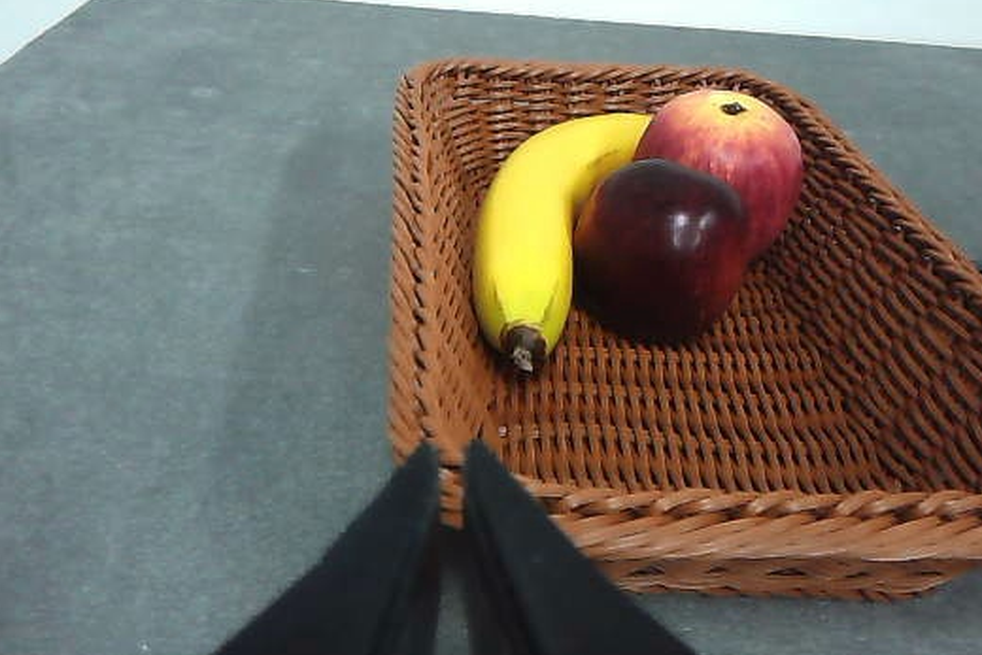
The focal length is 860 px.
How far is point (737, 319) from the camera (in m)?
0.35
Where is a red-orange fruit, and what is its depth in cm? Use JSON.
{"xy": [726, 148], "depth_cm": 33.7}
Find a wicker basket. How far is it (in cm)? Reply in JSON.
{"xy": [892, 395], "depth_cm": 29.2}
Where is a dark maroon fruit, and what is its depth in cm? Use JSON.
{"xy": [660, 246], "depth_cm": 30.1}
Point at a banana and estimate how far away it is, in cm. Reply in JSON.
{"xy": [533, 225], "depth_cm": 32.0}
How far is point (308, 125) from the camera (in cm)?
50.4
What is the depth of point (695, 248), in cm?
30.0
